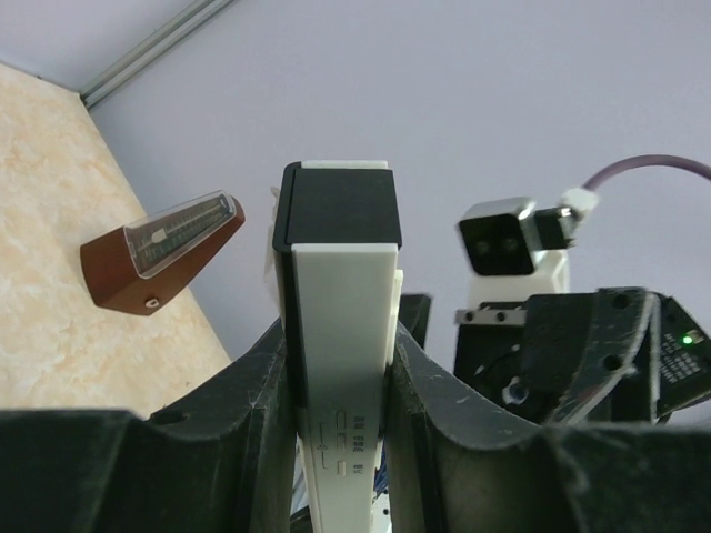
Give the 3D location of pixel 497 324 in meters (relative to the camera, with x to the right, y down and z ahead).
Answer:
(0.080, 0.033, 0.276)

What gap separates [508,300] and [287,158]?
61.7 centimetres

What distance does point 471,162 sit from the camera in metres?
0.791

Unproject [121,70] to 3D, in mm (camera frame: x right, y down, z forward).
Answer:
(-420, -352, 840)

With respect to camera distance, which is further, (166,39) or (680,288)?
(166,39)

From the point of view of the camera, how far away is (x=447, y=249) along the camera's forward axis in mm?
805

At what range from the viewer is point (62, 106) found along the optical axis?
0.740 metres

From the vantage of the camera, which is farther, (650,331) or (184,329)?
(184,329)

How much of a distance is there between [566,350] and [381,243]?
190 millimetres

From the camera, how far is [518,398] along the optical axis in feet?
0.855

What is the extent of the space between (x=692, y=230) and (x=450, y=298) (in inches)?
15.09

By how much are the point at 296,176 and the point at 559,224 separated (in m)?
0.212

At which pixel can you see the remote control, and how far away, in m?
(344, 294), 0.090 m

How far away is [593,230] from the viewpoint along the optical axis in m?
0.773

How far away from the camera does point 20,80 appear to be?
675mm

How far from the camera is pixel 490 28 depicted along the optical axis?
77.3 centimetres

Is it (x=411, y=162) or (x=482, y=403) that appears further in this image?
(x=411, y=162)

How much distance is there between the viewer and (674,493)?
1.23 inches
